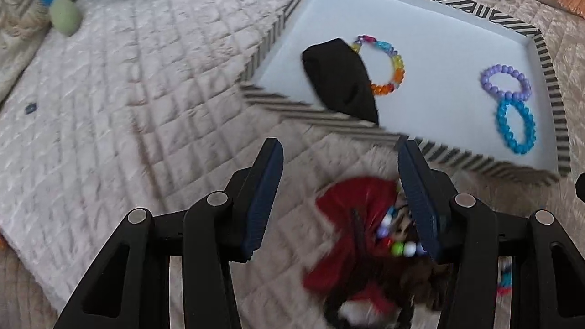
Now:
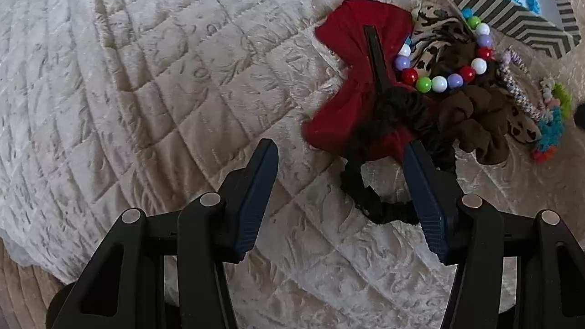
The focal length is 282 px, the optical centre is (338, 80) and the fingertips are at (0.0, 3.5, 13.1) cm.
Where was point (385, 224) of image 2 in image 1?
out of view
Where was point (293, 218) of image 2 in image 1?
out of view
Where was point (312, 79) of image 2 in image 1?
[311, 242]
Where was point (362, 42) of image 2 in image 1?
[348, 219]
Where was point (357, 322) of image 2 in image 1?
out of view
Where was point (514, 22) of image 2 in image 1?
[499, 171]
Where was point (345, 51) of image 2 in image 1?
[338, 220]
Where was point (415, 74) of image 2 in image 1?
[391, 241]
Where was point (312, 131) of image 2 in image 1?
[309, 279]
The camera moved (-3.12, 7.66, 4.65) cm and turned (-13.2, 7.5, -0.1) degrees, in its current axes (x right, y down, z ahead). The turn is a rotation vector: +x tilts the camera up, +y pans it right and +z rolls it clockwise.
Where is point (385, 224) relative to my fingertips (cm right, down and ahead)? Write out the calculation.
In image 1: out of view, so can't triangulate
Depth ≈ 13.2 cm
Right of the camera ≈ 2.5 cm
Down from the camera ≈ 7.5 cm
From the fingertips = (right, down, depth) − fingertips = (2.5, 7.5, 13.2) − (0.0, 3.5, 13.1) = (2.5, 4.0, 0.1) cm
Between the fingers? no
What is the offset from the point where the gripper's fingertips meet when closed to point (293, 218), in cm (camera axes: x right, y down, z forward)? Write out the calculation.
In image 1: out of view, so can't triangulate
Depth ≈ 12.6 cm
Right of the camera ≈ -2.2 cm
Down from the camera ≈ 6.8 cm
From the fingertips = (right, down, depth) − fingertips = (-2.2, 6.8, 12.6) − (0.0, 3.5, 13.1) = (-2.2, 3.3, -0.5) cm
Between the fingers? no
